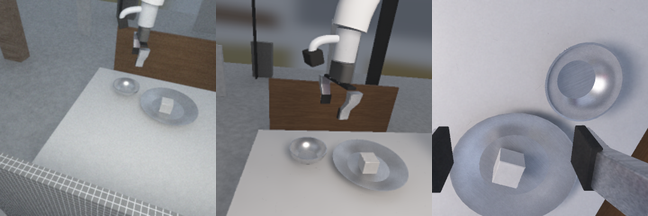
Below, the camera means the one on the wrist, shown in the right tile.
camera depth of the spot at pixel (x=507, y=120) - 30.3 cm
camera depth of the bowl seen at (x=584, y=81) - 31.7 cm
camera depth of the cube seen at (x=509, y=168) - 29.8 cm
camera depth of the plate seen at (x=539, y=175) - 36.1 cm
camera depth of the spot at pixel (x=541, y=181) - 36.6 cm
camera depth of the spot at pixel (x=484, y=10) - 26.5 cm
